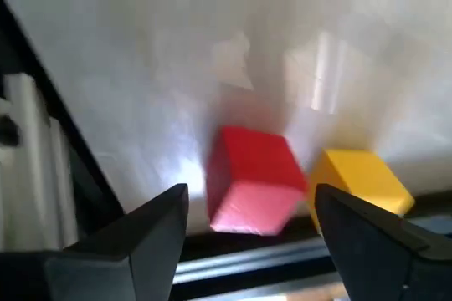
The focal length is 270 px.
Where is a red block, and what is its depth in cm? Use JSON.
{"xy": [255, 178], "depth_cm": 9.8}
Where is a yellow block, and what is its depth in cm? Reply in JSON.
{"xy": [351, 170], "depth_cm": 12.5}
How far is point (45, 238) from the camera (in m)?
0.09
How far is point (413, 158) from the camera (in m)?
0.14
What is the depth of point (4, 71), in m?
0.09
